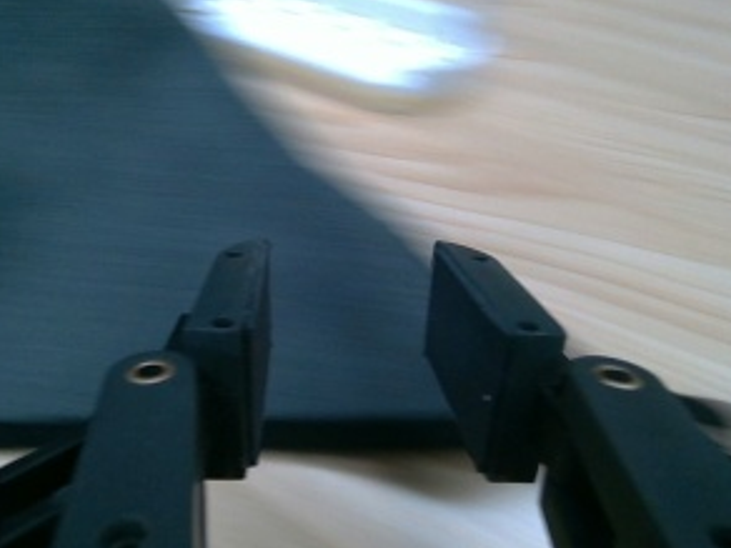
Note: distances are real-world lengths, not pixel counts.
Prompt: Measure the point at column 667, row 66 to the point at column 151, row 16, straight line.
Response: 28.0 cm.

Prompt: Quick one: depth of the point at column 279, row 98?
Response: 26.5 cm.

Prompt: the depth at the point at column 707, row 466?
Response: 6.1 cm.

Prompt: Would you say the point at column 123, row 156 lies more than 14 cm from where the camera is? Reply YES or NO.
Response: YES.

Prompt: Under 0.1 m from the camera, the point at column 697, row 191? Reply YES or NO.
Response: NO.

